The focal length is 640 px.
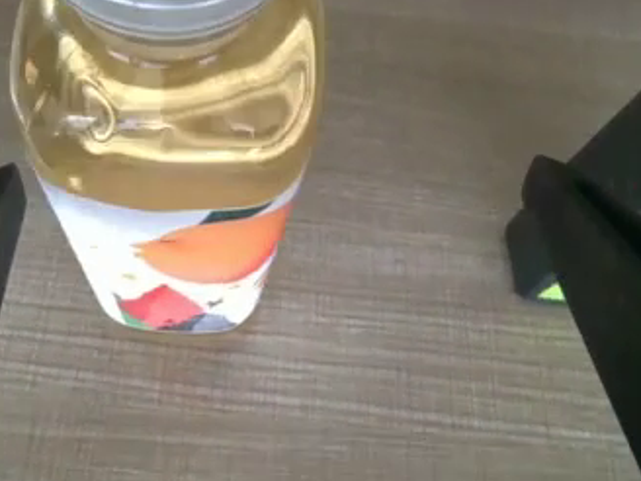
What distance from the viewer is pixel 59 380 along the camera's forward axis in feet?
0.739

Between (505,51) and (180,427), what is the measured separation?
0.765 feet

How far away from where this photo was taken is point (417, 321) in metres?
0.258

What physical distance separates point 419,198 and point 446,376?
0.076m

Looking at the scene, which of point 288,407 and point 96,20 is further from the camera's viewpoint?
point 288,407

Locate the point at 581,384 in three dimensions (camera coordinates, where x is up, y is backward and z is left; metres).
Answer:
(-0.054, -0.259, -0.096)

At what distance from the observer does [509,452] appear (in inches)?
9.59

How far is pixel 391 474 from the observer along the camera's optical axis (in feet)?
0.764

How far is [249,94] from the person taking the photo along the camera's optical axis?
108mm

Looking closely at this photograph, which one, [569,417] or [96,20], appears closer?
[96,20]

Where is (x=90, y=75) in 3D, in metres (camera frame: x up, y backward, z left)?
(0.028, -0.104, 0.039)

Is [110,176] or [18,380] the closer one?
[110,176]

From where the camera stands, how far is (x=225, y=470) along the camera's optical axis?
8.80 inches

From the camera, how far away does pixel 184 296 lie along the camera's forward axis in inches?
6.84

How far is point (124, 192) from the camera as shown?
0.382 feet

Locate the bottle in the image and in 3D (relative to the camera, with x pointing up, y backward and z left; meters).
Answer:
[165, 120], at (0.021, -0.107, 0.027)

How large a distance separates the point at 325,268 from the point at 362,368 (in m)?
0.042
